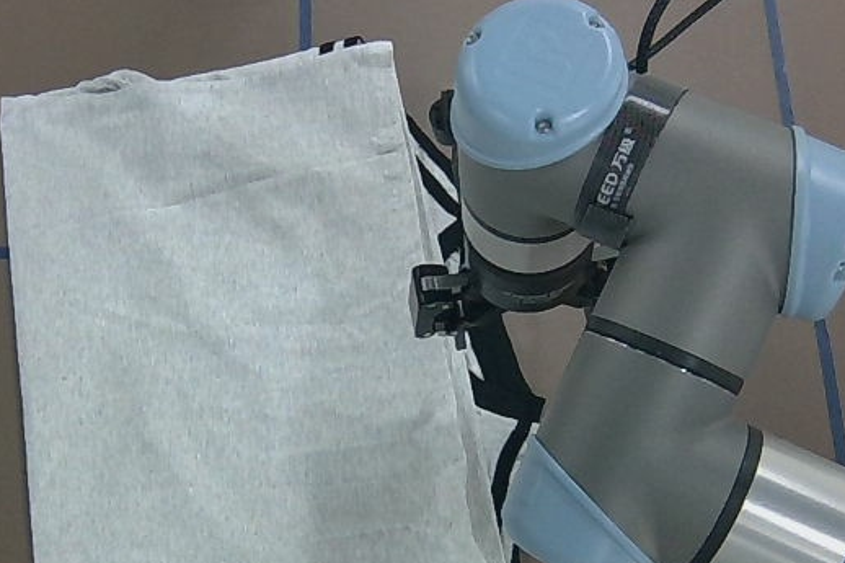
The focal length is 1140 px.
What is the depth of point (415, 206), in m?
0.899
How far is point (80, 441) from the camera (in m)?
0.832
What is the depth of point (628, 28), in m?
0.977
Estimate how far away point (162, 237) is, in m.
0.889
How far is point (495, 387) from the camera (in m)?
0.853
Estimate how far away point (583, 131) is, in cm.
49.3
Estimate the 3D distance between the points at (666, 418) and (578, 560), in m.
0.073
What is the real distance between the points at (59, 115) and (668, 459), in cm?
62.1
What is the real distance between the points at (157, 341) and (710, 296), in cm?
47.7
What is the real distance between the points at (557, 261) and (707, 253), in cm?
13.5
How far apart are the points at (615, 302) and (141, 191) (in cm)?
50.0
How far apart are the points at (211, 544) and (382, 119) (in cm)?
37.0
